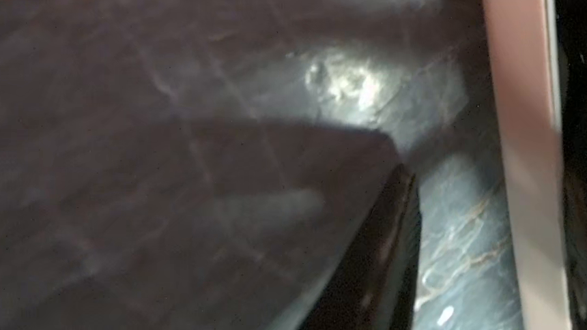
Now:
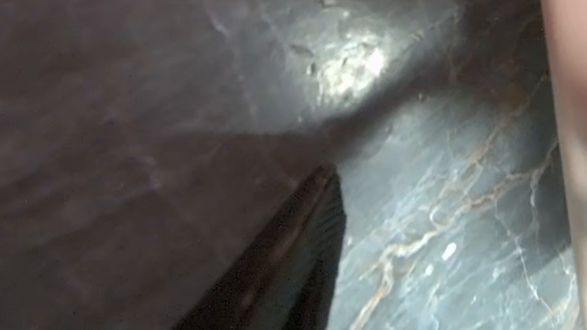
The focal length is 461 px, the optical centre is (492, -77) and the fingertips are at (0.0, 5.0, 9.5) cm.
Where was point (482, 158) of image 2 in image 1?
[482, 212]
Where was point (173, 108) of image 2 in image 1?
[109, 184]
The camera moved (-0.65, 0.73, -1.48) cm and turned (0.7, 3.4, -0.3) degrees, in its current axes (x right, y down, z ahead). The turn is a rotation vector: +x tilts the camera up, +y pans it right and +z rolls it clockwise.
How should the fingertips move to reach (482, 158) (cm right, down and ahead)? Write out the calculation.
Match in image 1: (482, 212)
Lens distortion: small
With the camera's turn undone = (482, 212) rotated by (-0.7, -3.4, 0.3) degrees = (453, 221)
Shift in y = 221 − 158 = 63 px
Pixels from centre = 221 − (-77) = 298 px
Depth = (focal length × move down − pixels from centre × move ahead) / shift = (461 × 0.73 − 298 × (-1.48)) / 63 = (336.53 − (-441.04)) / 63 = 777.57 / 63 = 12.3 cm
Right of the camera ≈ -0.3 cm
Down from the camera ≈ 5.9 cm
From the fingertips = (right, down, depth) − fingertips = (-0.3, 5.9, 12.3) − (0.0, 5.0, 9.5) = (-0.3, 0.9, 2.8) cm
Between the fingers? no
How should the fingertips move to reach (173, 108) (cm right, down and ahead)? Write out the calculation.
Match in image 1: (109, 184)
Lens distortion: small
With the camera's turn undone = (109, 184) rotated by (-0.7, -3.4, 0.3) degrees = (56, 204)
Shift in x = 56 − 173 = -117 px
Pixels from centre = 56 − 492 = -436 px
Depth = (focal length × move right − pixels from centre × move ahead) / shift = (461 × (-0.65) − (-436) × (-1.48)) / (-117) = (-299.65 − 645.28) / (-117) = -944.93 / (-117) = 8.1 cm
Right of the camera = (x − centre x) × depth / focal length = (173 − 492) × 8.1 / 461 = -5.6 cm
Down from the camera = (y − centre y) × depth / focal length = (108 − (-77)) × 8.1 / 461 = 3.3 cm
From the fingertips = (right, down, depth) − fingertips = (-5.6, 3.3, 8.1) − (0.0, 5.0, 9.5) = (-5.6, -1.7, -1.4) cm
Between the fingers? no
